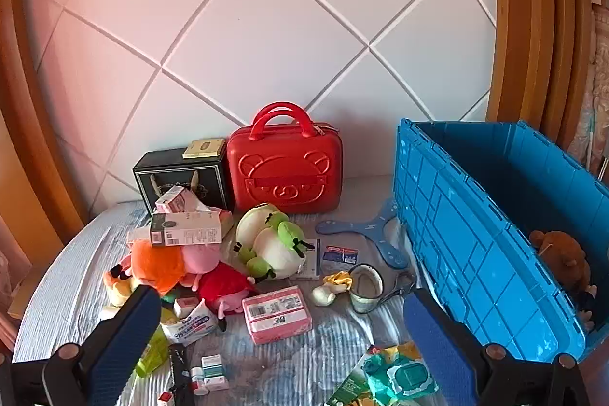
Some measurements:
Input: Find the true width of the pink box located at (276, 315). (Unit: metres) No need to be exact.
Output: 0.12 m
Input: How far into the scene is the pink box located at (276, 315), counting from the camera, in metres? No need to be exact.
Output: 0.53 m
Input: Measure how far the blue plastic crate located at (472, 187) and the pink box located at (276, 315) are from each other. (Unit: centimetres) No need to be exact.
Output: 41 cm
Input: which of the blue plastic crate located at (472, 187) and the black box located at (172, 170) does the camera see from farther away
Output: The black box
